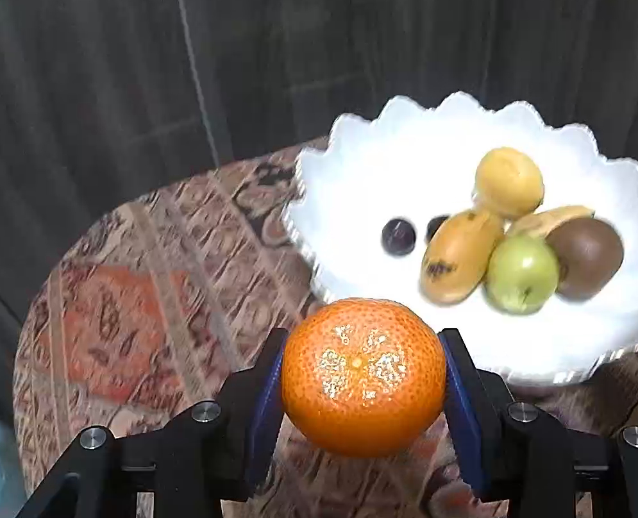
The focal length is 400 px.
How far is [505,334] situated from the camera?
234 millimetres

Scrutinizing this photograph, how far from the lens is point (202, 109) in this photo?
16.99 inches

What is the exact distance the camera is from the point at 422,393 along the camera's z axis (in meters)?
0.090

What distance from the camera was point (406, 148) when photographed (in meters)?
0.334

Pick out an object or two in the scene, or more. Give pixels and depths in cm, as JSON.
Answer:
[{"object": "orange mandarin", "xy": [362, 375], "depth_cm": 9.0}, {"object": "brown kiwi", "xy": [587, 257], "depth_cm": 21.4}, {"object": "white scalloped bowl", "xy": [368, 181], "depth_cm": 31.7}, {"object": "patterned red-brown cloth", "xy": [124, 315], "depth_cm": 27.7}, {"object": "green apple", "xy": [522, 273], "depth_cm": 21.8}, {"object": "yellow round fruit", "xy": [508, 181], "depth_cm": 27.2}]

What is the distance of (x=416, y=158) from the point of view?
0.336 m

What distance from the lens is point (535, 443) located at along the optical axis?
2.39 inches

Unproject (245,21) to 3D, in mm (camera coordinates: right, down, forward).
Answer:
(-89, -262, 378)

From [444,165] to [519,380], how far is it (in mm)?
231

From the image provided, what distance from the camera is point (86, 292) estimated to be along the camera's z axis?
0.968ft

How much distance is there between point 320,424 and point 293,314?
18.1 cm

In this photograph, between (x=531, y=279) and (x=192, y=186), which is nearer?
(x=531, y=279)

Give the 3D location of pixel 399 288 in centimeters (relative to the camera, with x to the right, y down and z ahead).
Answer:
(5.6, 2.0, 26.9)

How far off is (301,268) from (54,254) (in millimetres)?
392

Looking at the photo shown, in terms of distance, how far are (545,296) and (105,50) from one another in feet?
1.520

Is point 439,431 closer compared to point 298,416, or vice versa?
point 298,416

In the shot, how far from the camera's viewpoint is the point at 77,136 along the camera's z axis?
0.381 meters
